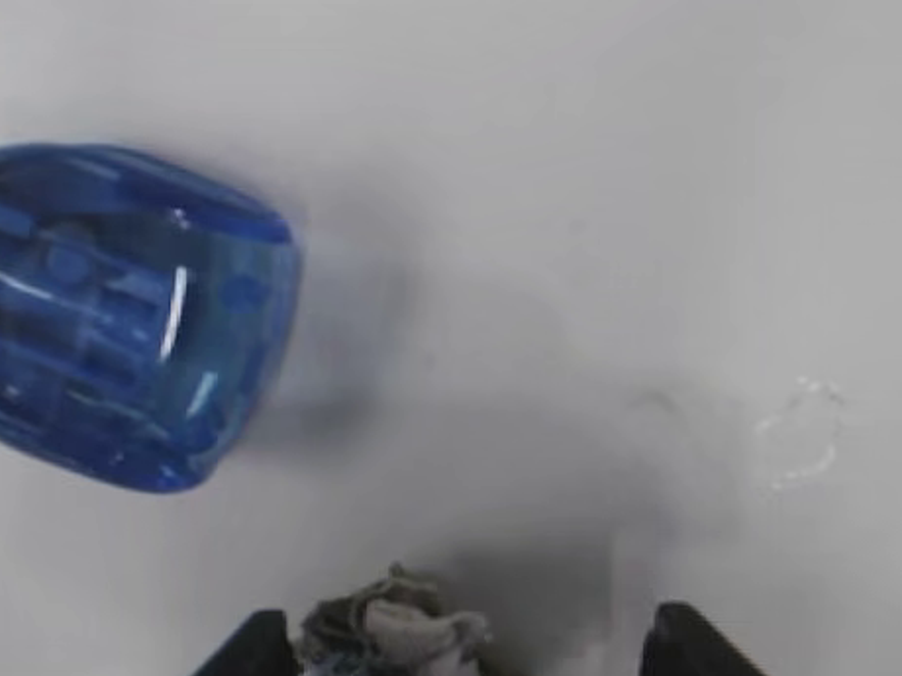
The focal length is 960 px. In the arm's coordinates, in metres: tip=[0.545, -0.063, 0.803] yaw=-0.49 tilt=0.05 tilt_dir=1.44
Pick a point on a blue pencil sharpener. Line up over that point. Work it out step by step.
Blue pencil sharpener: pixel (93, 314)
Going straight down, the gripper lands at: (463, 634)
Gap right in the picture ≈ -0.043 m
Gap up in the picture ≈ 0.040 m
Picture right, in the arm's axes = (cos(yaw), sin(yaw)) = (cos(-0.49), sin(-0.49)) = (0.882, -0.471)
Picture up, in the arm's axes = (-sin(yaw), cos(yaw)) = (0.471, 0.882)
Move = gap right × picture right + gap up × picture up = -0.043 × (0.882, -0.471) + 0.040 × (0.471, 0.882) = (-0.019, 0.056) m
New position = tip + move = (0.545, -0.063) + (-0.019, 0.056) = (0.526, -0.007) m
Distance to move = √((-0.019)² + 0.056²) = 0.059 m
Lined up before the move (within 0.02 m)? 0.059 ≥ 0.02, so no
